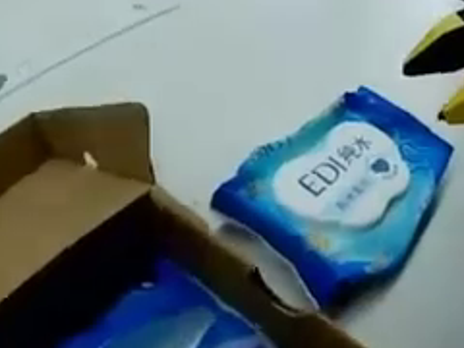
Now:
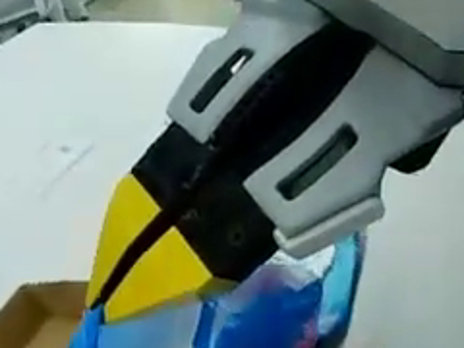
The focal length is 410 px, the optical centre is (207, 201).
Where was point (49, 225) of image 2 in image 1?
[94, 71]
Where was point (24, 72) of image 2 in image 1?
out of view
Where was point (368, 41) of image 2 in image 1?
moved
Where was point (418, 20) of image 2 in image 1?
moved
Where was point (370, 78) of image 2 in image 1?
moved
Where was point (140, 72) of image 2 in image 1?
out of view
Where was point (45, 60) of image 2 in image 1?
out of view
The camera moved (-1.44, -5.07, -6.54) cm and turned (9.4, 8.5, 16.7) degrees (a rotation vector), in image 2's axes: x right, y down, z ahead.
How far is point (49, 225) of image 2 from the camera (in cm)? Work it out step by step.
Match in image 1: (94, 71)
Lens distortion: too large to triangulate
Depth by eye ≈ 45.3 cm
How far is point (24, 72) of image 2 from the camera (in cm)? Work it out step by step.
Match in image 1: out of view, so can't triangulate
Depth by eye ≈ 79.4 cm
